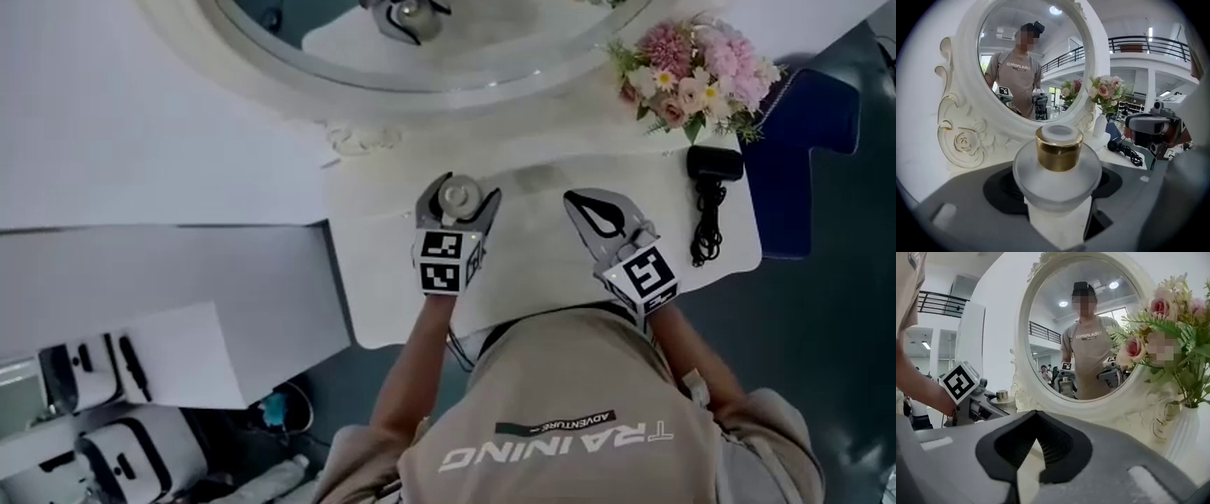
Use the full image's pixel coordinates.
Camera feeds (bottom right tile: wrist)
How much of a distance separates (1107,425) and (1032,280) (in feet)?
2.026

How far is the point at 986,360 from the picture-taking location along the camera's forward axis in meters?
0.767

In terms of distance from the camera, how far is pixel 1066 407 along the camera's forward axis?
29.5 centimetres

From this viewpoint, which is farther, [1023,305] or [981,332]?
[981,332]

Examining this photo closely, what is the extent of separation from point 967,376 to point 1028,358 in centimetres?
28.9

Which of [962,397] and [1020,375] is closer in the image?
[962,397]

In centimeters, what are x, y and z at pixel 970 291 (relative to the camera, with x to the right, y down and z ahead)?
(-290.4, -313.1, 181.0)

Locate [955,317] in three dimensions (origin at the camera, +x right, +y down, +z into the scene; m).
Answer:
(-2.863, -1.756, 1.562)

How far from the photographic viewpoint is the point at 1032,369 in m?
0.397

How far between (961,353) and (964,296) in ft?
11.505

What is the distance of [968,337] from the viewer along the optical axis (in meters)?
0.693

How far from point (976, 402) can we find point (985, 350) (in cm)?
86.6

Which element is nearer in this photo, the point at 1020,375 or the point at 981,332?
the point at 1020,375

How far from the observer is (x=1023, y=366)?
0.393 m

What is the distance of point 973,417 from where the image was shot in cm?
16.2

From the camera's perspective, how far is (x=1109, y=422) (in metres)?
0.230

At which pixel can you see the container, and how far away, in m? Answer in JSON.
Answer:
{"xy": [1002, 395], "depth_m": 0.216}

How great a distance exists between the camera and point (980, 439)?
1.71 inches
